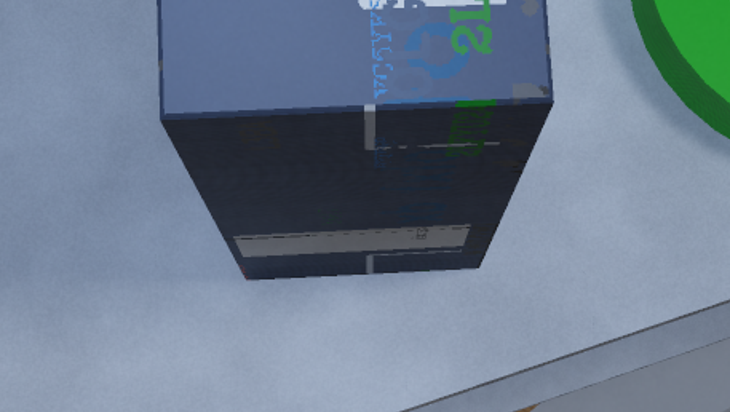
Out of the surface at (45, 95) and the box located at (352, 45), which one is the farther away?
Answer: the surface at (45, 95)
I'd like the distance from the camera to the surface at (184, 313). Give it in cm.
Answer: approximately 40.8 centimetres
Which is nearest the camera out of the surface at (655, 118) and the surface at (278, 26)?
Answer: the surface at (278, 26)
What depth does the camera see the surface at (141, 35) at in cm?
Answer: approximately 42.3 centimetres
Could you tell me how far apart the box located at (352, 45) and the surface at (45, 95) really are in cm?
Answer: approximately 19.6 centimetres
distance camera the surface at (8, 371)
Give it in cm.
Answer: approximately 40.5 centimetres
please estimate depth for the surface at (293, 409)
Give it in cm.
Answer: approximately 40.3 centimetres
